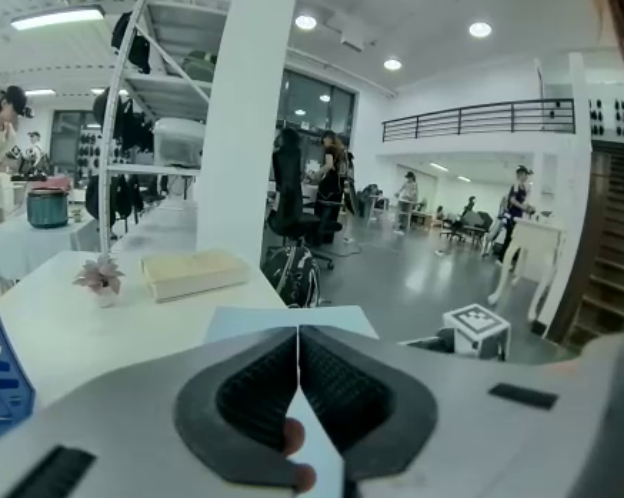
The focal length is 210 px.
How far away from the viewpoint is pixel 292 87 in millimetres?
5562

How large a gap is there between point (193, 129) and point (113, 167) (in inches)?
16.20

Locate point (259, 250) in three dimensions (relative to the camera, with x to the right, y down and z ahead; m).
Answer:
(-0.213, 0.008, 0.855)

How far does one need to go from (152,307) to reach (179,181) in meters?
3.210

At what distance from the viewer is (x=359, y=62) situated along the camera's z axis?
5168 mm

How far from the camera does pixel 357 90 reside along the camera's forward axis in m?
6.035

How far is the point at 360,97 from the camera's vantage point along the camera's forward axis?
6144mm

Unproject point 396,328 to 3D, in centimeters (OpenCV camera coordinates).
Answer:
(55.7, 53.5, 137.7)

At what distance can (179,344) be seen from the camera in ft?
0.956

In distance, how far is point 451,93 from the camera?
4713 millimetres

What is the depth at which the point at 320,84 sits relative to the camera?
19.345 feet

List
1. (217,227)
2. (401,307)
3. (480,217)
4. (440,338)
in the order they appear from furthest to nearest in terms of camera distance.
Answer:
1. (480,217)
2. (401,307)
3. (217,227)
4. (440,338)

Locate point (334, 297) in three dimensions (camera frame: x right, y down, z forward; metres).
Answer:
(0.172, 0.365, 1.619)

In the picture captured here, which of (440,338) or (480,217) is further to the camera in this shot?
(480,217)

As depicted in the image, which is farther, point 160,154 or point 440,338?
point 160,154

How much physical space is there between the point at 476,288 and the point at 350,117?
670.6 cm

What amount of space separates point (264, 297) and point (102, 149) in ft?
3.004

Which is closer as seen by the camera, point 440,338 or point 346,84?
point 440,338

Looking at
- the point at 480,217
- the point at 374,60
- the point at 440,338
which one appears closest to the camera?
the point at 440,338

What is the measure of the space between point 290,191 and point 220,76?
1.090m

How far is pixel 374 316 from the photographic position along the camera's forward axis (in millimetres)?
1478

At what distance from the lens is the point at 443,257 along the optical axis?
3.289m

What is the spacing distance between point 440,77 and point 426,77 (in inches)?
21.07
